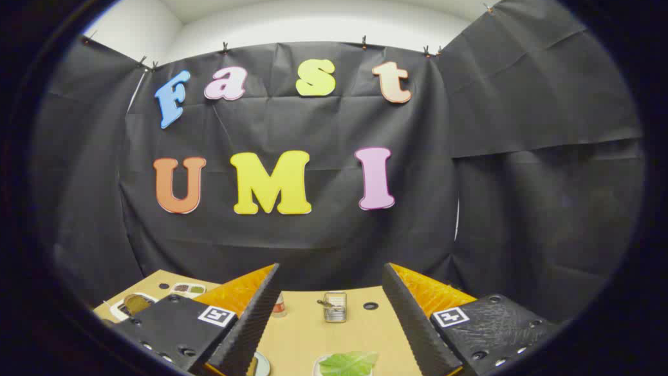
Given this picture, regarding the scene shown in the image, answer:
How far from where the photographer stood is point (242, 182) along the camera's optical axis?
86.5 cm

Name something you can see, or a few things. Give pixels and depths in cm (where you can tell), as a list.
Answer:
- round plate [262, 369]
- small bottle [280, 306]
- wooden table [306, 338]
- smaller tray [189, 290]: 59.3 cm
- metal toaster [336, 307]: 56.7 cm
- leafy greens [349, 365]

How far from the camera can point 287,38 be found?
0.859m

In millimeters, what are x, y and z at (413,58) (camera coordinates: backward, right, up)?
(-895, 456, 837)

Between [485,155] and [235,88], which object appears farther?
[235,88]

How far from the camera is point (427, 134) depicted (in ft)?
2.947

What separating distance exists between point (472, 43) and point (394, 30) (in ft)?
1.904

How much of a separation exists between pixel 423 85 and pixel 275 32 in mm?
947

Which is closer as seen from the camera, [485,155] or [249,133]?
[485,155]

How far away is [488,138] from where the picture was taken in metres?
0.652

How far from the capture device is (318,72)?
881 millimetres

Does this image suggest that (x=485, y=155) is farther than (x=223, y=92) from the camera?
No

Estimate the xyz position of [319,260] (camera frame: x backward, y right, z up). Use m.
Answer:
(-0.901, -0.067, -0.383)

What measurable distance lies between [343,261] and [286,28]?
1.535m

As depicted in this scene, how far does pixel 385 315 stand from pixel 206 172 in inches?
39.66

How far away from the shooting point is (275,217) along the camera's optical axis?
88.8 centimetres

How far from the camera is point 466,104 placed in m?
0.741

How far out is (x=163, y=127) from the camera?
773 mm
